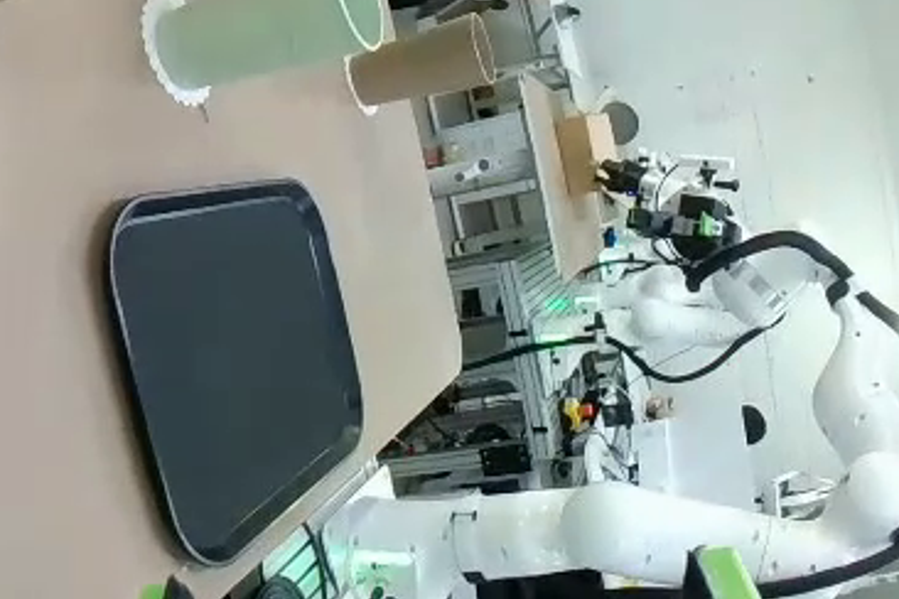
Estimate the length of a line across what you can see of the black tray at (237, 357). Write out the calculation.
Physical size ≈ 26.2 cm
Edges: (198, 191), (275, 516)
Size in pixels = √((275 - 198)² + (516 - 191)²) = 334 px
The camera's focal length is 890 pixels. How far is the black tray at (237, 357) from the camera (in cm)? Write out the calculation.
Distance from the camera = focal length · physical size / size in pixels = 890 · 26.2 / 334 = 69.8 cm
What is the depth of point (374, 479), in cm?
123.6
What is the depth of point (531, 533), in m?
1.06
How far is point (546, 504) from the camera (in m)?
1.06
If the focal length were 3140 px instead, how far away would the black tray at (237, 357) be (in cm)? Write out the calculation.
Distance from the camera = focal length · physical size / size in pixels = 3140 · 26.2 / 334 = 246.3 cm
